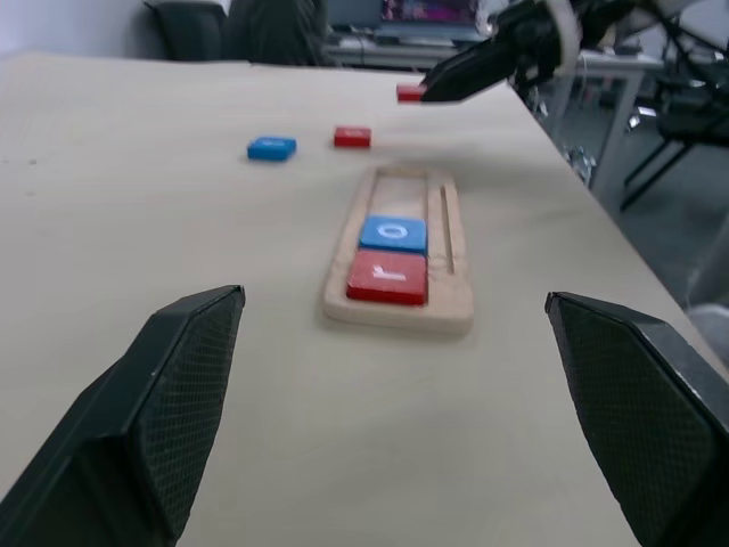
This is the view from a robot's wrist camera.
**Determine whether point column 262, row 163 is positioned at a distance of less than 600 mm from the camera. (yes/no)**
yes

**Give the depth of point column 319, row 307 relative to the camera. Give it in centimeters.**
17.4 cm

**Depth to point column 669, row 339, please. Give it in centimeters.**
6.9 cm

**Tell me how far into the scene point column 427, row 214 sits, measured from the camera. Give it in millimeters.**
234 mm

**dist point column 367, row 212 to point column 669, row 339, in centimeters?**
17.6 cm

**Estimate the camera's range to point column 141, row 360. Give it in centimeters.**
6.5 cm

